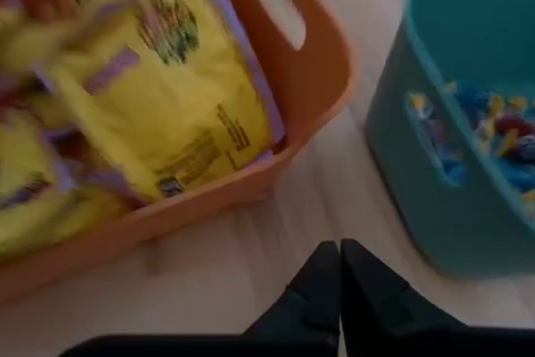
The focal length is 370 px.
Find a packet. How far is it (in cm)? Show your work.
Location: (155, 77)
Edges: (82, 131), (250, 53)
Apparent span = √((250 - 82)² + (131 - 53)²) = 185 px
Real span ≈ 7.5 cm
Distance from the camera = focal length × real span / apparent span = 370 × 7.5 / 185 = 15.0 cm
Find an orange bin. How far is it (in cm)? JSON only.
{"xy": [308, 71], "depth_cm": 16.5}
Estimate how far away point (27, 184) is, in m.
0.139
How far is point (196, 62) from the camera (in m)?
0.152
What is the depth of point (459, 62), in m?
0.227
